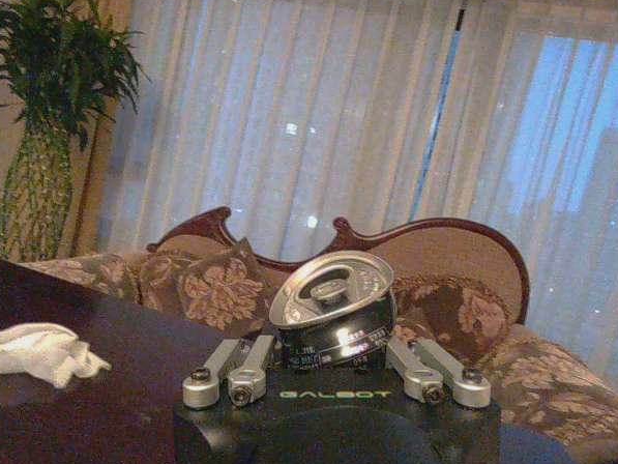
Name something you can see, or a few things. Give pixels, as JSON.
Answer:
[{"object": "can", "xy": [331, 308]}]

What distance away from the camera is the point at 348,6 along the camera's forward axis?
2.399 metres

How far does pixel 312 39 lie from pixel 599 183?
1.806 m

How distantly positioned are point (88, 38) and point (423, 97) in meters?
1.751

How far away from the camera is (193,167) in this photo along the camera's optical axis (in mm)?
2656

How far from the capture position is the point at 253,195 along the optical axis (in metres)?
2.602

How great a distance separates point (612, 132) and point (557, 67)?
17.67 inches

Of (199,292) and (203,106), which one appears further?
(203,106)

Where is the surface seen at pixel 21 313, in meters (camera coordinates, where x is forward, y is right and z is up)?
(0.481, -0.351, -0.099)

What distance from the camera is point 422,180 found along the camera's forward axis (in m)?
2.359

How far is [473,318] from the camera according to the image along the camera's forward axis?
1416 mm

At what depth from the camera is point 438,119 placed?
7.672ft

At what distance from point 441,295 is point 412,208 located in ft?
3.260

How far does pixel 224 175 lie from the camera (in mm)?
2627

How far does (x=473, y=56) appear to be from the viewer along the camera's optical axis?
2300 mm

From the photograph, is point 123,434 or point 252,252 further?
point 252,252

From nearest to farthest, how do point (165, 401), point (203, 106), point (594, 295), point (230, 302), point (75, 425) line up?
point (75, 425), point (165, 401), point (230, 302), point (594, 295), point (203, 106)

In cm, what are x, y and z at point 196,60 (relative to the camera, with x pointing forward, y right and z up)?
(261.6, -73.0, 111.0)
